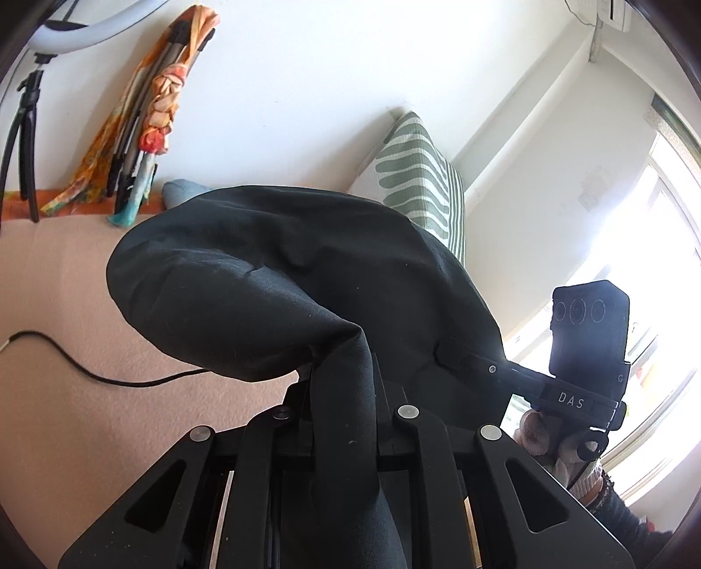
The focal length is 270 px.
Q: At what distance from the camera does point (468, 173) appear? I need it in cm. Return JSON.
A: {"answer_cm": 101.6}
Q: Let me know the depth of point (230, 449). I need it in cm. Return JSON.
A: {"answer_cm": 6.5}
Q: Give me the depth of point (238, 303). I need it in cm. Return JSON.
A: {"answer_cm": 10.3}
Q: Say the depth of point (359, 407). I need it in cm. Return JSON.
A: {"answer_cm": 7.9}
Q: which one is more distant point (334, 82) or point (472, 311)
Return JSON.
A: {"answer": "point (334, 82)"}
Q: Find the depth of point (276, 383). I need it in cm. Return JSON.
A: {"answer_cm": 29.5}
